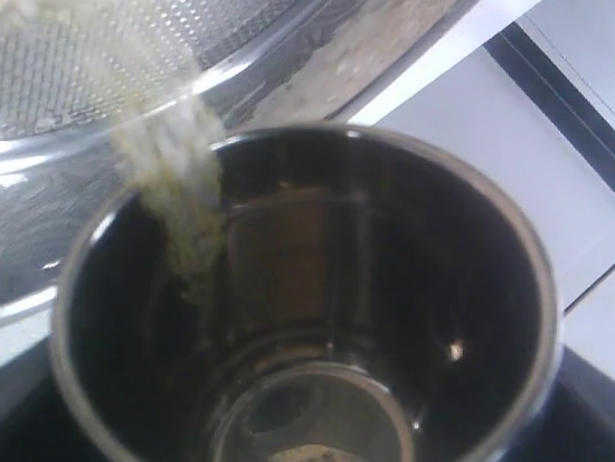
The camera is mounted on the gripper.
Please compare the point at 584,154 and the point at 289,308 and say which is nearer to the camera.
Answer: point at 289,308
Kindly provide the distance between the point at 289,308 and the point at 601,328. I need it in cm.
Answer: 84.1
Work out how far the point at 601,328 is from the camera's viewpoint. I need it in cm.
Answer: 83.2
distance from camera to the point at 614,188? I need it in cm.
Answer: 85.7
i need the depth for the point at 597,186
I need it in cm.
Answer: 86.3
